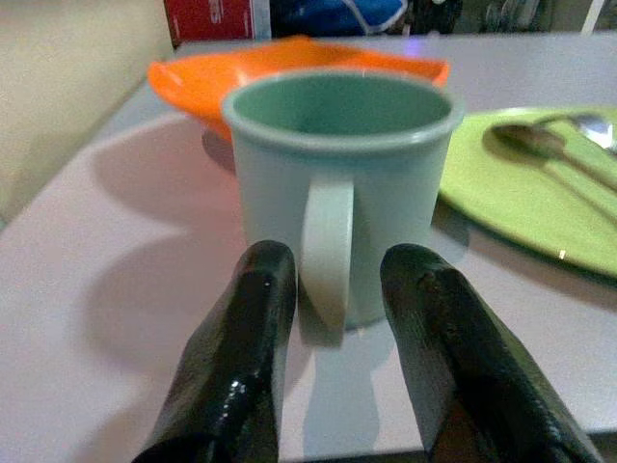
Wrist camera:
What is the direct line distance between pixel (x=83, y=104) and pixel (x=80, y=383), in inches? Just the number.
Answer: 12.8
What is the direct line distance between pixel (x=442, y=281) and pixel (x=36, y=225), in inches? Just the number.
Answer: 9.6
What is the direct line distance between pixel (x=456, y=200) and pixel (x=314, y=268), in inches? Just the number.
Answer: 6.1
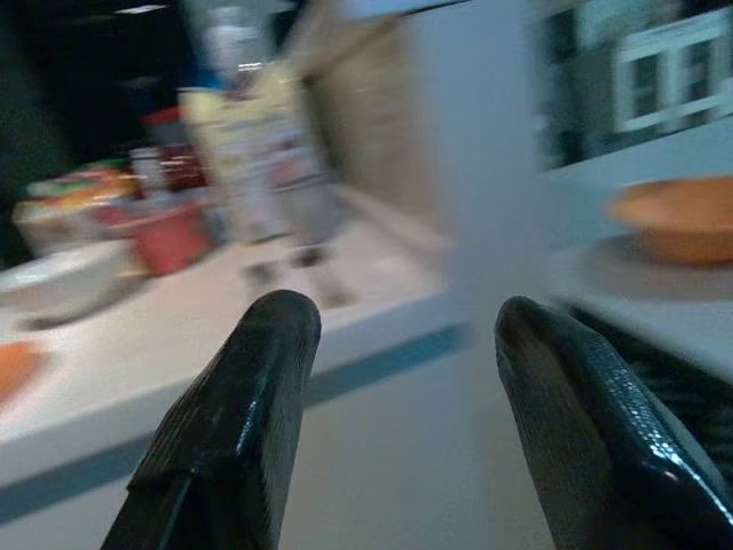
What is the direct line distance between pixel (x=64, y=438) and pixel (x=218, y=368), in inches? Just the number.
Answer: 13.4
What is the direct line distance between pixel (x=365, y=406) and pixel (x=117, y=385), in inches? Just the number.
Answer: 7.7
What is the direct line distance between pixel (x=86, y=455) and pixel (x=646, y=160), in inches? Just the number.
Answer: 37.7
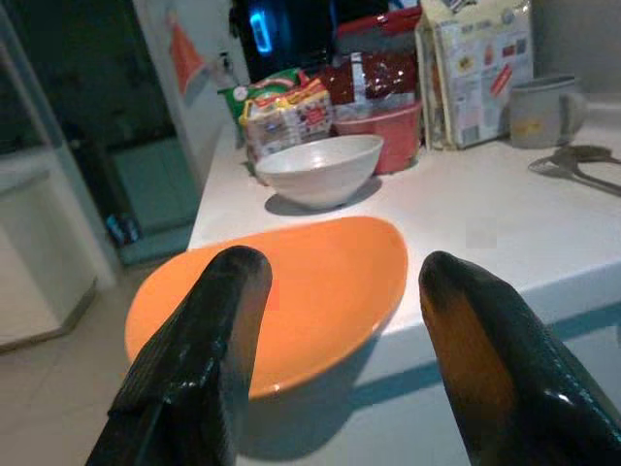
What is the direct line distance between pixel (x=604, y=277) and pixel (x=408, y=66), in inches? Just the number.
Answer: 16.9
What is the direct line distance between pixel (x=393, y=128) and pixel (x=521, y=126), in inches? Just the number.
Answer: 6.5
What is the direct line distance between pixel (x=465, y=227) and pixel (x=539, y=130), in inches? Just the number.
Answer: 9.4
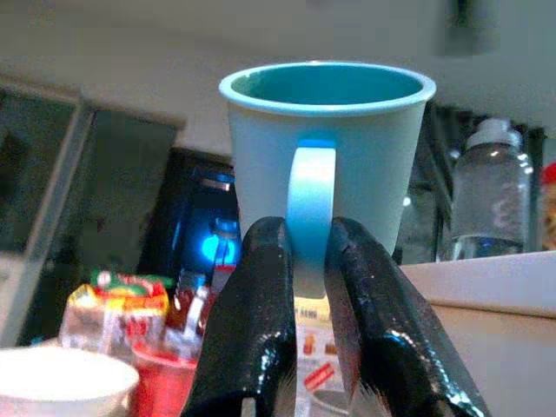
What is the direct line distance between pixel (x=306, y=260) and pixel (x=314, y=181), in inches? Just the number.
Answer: 0.8
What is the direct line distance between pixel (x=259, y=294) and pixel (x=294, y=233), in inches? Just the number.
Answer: 1.2
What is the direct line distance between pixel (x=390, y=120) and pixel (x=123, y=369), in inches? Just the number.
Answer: 17.2
